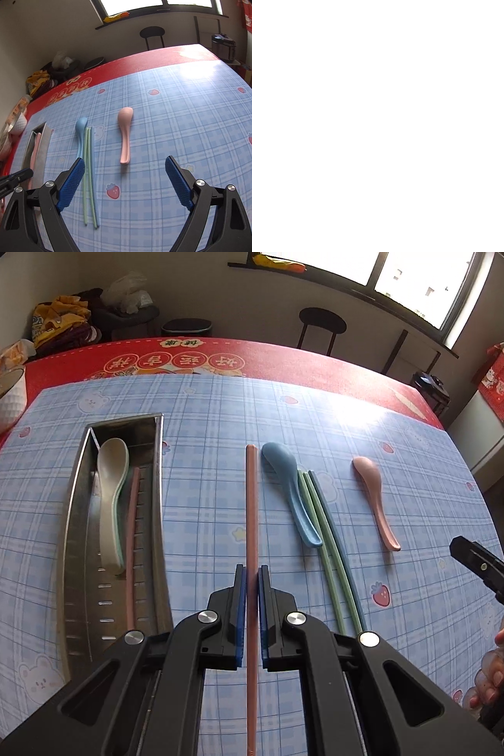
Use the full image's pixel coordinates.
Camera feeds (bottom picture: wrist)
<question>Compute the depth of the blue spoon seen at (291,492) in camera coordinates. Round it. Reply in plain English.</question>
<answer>The blue spoon seen at (291,492) appears at a camera distance of 0.25 m.</answer>
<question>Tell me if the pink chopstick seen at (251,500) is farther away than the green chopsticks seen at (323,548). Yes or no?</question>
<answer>No.</answer>
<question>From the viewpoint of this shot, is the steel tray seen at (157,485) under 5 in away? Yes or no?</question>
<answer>No.</answer>
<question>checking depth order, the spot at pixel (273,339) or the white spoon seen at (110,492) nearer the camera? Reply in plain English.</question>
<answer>For the spot at pixel (273,339) versus the white spoon seen at (110,492), closer to the camera is the white spoon seen at (110,492).</answer>
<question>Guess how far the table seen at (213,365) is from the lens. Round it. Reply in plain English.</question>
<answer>Relative to the camera, the table seen at (213,365) sits at a depth of 0.39 m.</answer>
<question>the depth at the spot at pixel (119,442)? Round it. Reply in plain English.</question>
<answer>The spot at pixel (119,442) has a depth from the camera of 0.23 m.</answer>
